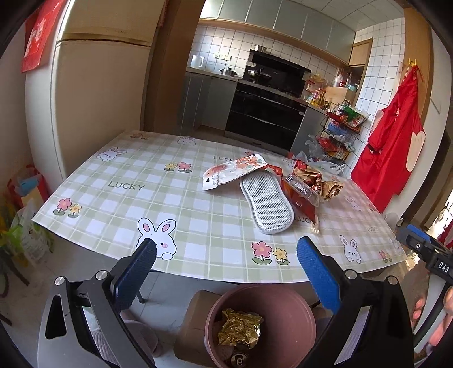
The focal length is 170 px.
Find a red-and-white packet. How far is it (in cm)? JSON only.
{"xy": [235, 171], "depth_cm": 42.2}
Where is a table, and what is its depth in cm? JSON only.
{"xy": [119, 198], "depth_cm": 32.9}
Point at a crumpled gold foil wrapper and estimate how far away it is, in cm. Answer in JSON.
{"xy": [239, 330], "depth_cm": 36.9}
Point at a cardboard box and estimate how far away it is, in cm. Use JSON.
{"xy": [192, 320], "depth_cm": 45.4}
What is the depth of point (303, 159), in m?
1.65
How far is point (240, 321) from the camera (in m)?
0.38
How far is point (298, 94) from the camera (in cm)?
212.0
